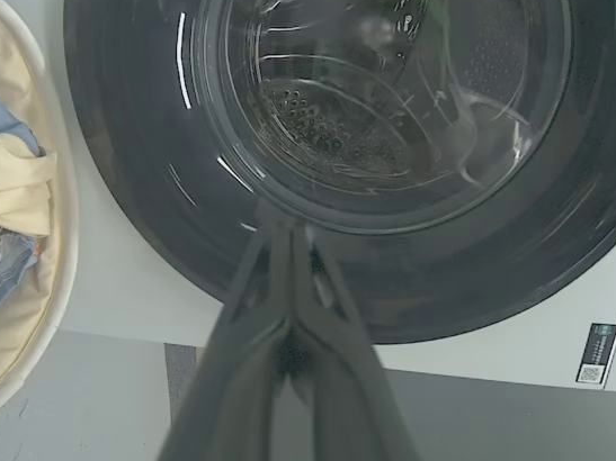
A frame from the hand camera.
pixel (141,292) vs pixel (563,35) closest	pixel (563,35)
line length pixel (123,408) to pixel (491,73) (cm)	106.1
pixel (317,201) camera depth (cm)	50.4
